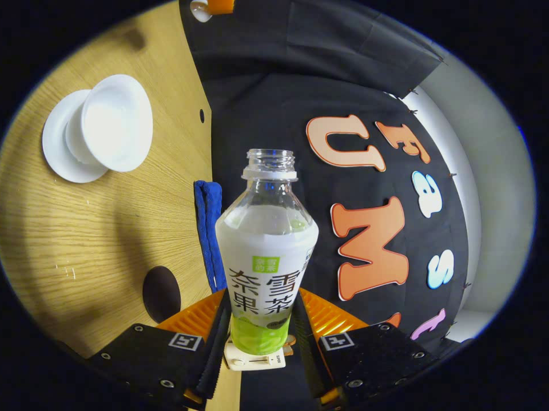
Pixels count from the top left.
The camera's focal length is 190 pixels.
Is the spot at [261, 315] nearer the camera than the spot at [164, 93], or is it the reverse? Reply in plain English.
The spot at [261, 315] sits closer.
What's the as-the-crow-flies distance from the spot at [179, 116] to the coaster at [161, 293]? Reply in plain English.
I get 0.428 m.
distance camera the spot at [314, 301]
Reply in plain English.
Approximately 0.112 m.
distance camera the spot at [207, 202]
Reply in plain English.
The camera is 0.380 m from the spot at [207, 202].
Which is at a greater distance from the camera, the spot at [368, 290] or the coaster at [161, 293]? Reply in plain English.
Probably the spot at [368, 290].
